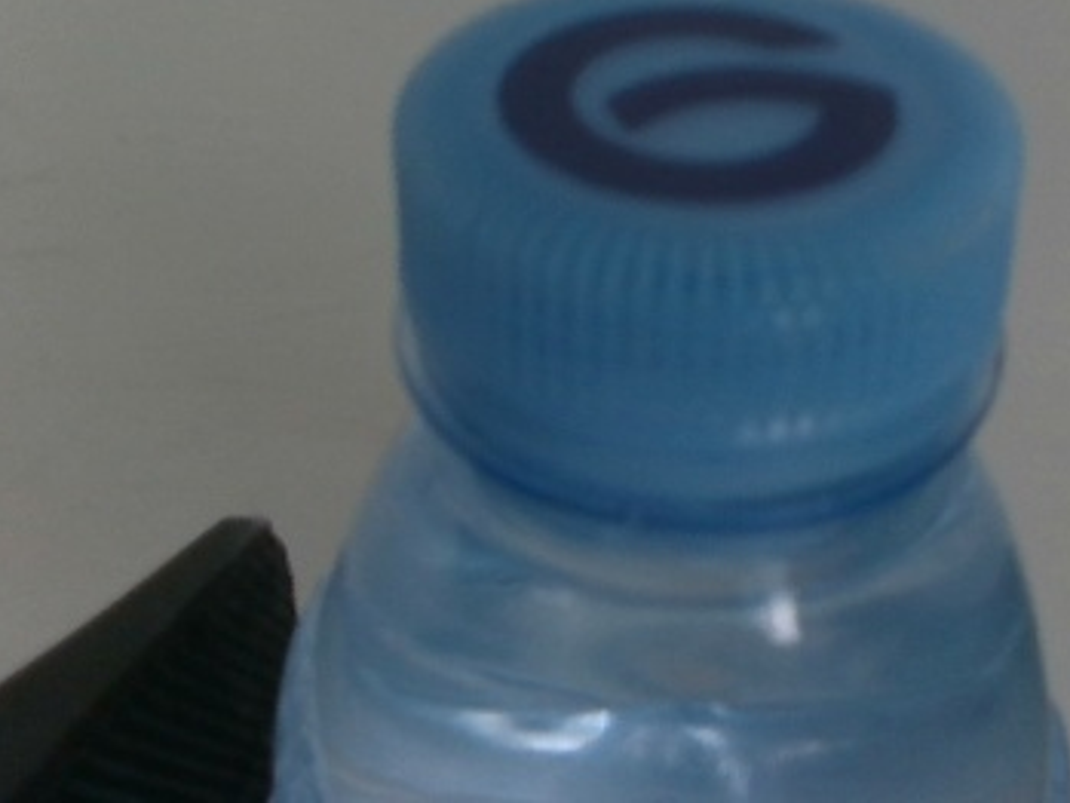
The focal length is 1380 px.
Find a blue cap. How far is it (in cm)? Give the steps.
Pixel: (715, 157)
Opposite edges: (403, 249), (1010, 249)
Span in pixels = 1010 − 403 = 607 px
Physical span ≈ 14.4 cm
Depth = focal length × physical span / span in pixels = 1380 × 14.4 / 607 = 32.7 cm
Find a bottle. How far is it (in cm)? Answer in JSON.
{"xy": [672, 599], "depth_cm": 24.8}
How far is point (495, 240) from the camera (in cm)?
32.5
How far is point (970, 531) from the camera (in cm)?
26.4
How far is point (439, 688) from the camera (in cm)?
23.1
